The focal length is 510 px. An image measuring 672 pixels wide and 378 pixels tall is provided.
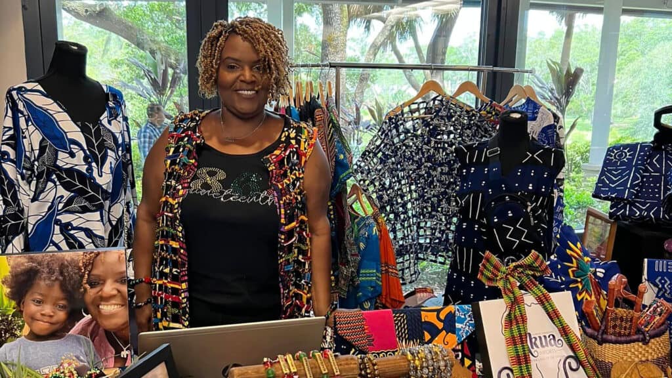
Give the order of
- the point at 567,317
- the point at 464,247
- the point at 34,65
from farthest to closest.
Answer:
the point at 34,65 > the point at 464,247 > the point at 567,317

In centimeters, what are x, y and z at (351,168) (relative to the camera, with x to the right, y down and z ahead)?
(5, -7, 178)

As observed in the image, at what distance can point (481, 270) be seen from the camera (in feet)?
3.59

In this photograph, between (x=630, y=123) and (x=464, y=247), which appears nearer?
(x=464, y=247)

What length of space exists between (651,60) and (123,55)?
283 centimetres

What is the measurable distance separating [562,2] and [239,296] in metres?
2.46

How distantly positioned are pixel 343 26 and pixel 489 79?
33.6 inches

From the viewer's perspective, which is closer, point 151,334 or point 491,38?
point 151,334

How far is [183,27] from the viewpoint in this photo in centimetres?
245

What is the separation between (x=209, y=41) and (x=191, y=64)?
1263mm

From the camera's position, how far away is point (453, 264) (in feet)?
5.35

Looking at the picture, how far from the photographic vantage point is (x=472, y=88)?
2227 mm

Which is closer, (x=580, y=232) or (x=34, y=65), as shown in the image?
(x=34, y=65)

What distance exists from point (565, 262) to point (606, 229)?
91 centimetres

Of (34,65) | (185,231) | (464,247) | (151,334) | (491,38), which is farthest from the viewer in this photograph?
(491,38)

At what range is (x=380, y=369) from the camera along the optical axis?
84cm

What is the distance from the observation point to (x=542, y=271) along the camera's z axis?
1.07m

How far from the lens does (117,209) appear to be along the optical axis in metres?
1.61

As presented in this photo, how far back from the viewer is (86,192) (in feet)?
4.96

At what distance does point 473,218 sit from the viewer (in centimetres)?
156

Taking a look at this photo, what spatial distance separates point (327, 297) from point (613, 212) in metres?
1.36

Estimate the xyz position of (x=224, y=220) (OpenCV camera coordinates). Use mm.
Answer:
(-273, 76, 1239)

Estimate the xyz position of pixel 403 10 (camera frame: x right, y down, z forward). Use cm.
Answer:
(35, -93, 264)
